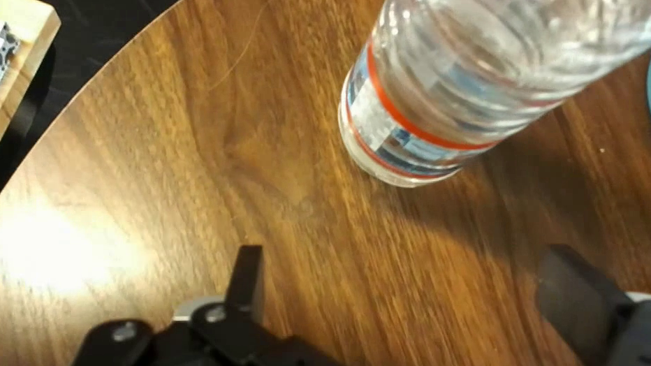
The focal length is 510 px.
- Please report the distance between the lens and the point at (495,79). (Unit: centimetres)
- About 13.3 cm.
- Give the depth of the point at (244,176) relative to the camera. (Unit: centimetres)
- The depth is 25.0 cm.
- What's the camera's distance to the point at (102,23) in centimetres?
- I'd estimate 127.1 cm.
